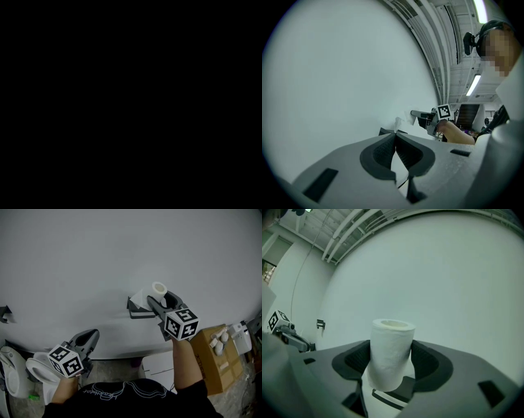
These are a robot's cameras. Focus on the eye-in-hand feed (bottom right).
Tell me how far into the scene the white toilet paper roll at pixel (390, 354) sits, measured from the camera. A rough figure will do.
Approximately 0.08 m.

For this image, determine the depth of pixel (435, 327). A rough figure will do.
Approximately 0.19 m.

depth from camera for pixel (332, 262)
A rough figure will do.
Approximately 1.30 m.

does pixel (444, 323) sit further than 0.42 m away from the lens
No.

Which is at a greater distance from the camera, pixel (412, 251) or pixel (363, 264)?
Pixel (363, 264).

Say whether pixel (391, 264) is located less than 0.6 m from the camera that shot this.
Yes.

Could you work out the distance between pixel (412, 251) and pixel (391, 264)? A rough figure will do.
Approximately 0.14 m.

